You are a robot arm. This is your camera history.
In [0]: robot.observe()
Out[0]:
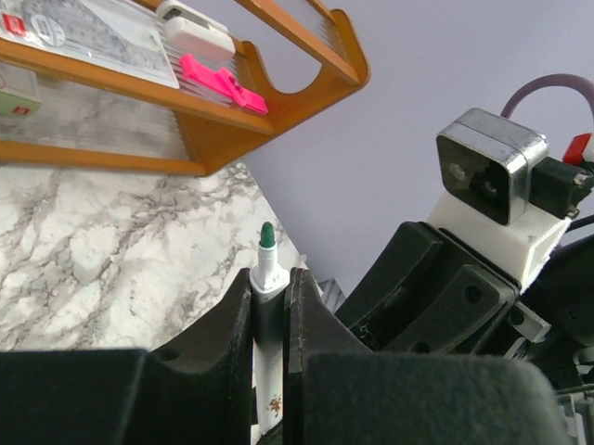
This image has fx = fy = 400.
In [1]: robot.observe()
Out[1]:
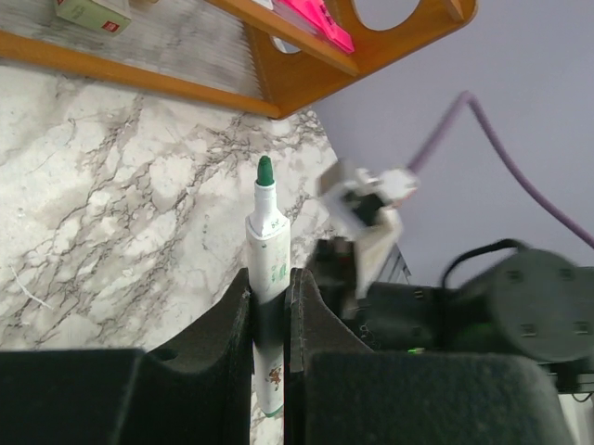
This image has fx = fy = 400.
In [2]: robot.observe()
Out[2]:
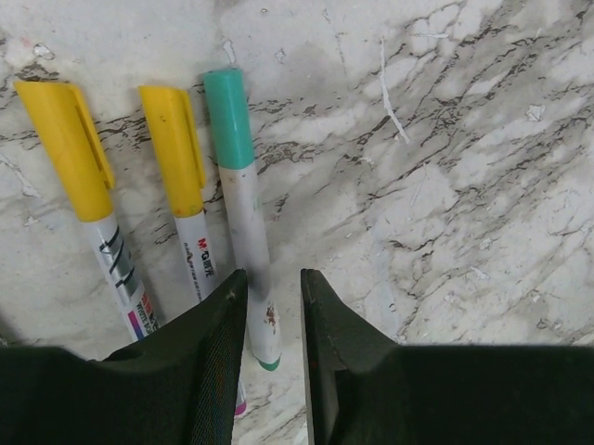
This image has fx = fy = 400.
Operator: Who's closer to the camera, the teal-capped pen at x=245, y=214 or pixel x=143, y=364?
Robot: pixel x=143, y=364
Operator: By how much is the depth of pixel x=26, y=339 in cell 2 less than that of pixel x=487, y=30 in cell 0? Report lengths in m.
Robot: 0.474
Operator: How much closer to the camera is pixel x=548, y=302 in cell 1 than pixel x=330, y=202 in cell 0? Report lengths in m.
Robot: 0.616
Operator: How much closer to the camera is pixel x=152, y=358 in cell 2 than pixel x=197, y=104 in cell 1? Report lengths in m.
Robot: 0.430
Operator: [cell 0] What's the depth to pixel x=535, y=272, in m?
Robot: 0.194
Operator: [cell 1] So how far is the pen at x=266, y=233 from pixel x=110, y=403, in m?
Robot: 0.076
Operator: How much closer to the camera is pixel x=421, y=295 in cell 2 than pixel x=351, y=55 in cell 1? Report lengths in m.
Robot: 0.320
